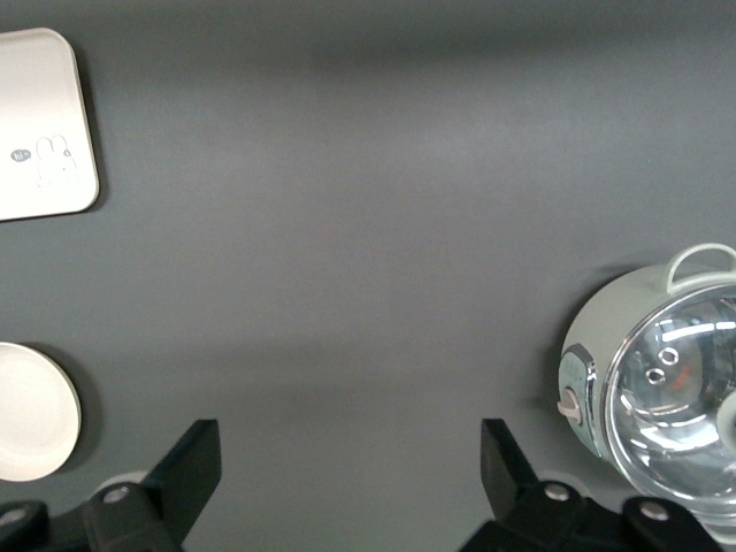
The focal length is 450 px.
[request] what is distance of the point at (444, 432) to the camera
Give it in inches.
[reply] Approximately 23.2 inches.
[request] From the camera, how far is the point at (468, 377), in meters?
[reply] Approximately 0.575 meters.
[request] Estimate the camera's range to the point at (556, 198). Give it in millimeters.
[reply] Approximately 534 millimeters.
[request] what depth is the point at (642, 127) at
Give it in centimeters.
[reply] Approximately 51.5 centimeters.
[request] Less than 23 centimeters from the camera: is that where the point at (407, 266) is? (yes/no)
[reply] No.
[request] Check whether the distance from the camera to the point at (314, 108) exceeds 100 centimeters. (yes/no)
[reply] No.
